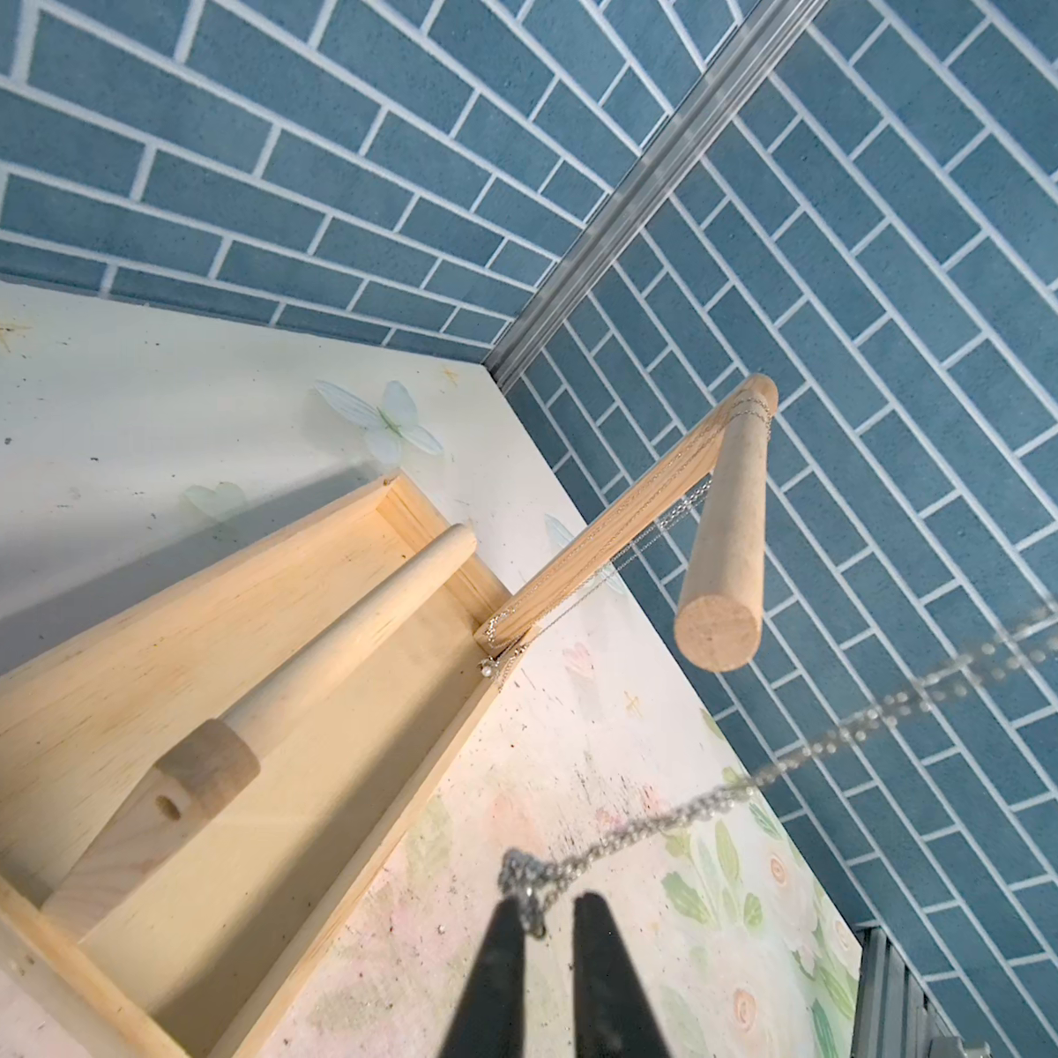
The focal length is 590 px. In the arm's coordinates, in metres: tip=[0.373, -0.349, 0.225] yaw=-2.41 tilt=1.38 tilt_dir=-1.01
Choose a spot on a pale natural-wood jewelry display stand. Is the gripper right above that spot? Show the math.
Pale natural-wood jewelry display stand: at (148, 813)
Where the gripper would land: below the picture
Error right in the picture ≈ -0.050 m
Error up in the picture ≈ 0.028 m
Picture right, in the arm's axes = (cos(yaw), sin(yaw)) = (cos(-2.41), sin(-2.41)) = (-0.744, -0.668)
Picture up, in the arm's axes = (-sin(yaw), cos(yaw)) = (0.668, -0.744)
Move = error right × picture right + error up × picture up = -0.050 × (-0.744, -0.668) + 0.028 × (0.668, -0.744) = (0.056, 0.013) m
Goal = tip + move = (0.373, -0.349) + (0.056, 0.013) = (0.429, -0.336) m
Distance to move = √(0.056² + 0.013²) = 0.057 m
Lined up (within 0.02 m)? 0.057 ≥ 0.02, so no
